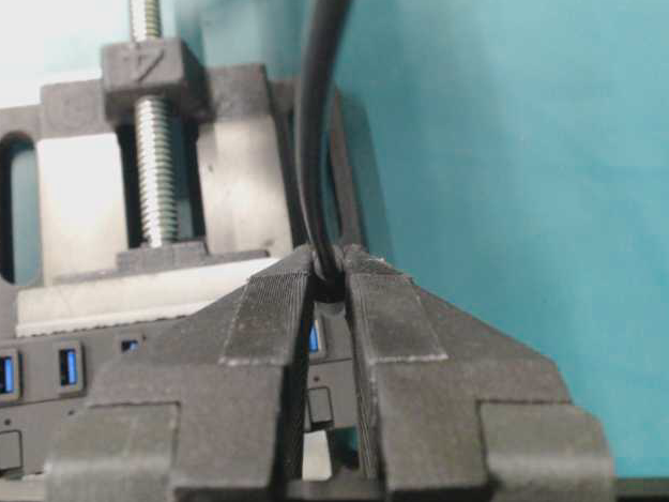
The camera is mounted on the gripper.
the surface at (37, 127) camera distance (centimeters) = 31.2
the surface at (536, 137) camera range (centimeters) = 33.9
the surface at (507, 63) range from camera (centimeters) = 35.0
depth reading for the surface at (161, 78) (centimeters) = 27.9
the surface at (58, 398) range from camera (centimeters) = 23.3
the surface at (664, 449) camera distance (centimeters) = 30.1
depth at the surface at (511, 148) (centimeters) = 33.7
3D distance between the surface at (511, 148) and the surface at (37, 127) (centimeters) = 22.0
